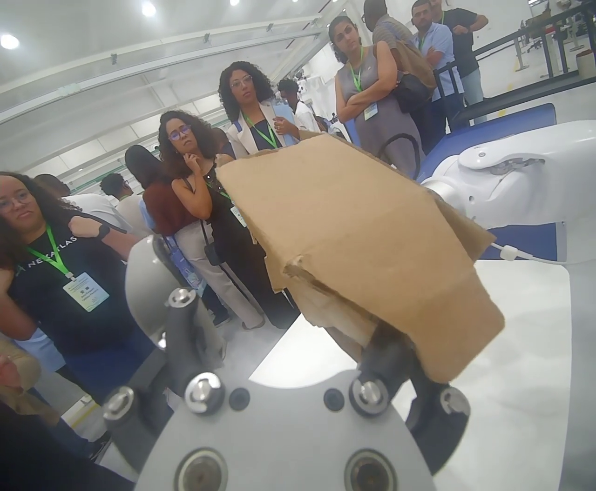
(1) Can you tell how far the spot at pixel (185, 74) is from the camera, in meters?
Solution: I'd say 4.430 m.
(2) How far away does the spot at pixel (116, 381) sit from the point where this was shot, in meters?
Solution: Its depth is about 0.850 m.
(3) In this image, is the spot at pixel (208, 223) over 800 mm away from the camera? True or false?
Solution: True
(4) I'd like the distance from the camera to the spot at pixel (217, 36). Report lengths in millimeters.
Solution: About 4081 mm from the camera.
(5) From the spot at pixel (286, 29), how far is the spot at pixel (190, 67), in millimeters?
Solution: Approximately 2616 mm.
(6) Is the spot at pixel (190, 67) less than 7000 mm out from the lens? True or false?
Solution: True
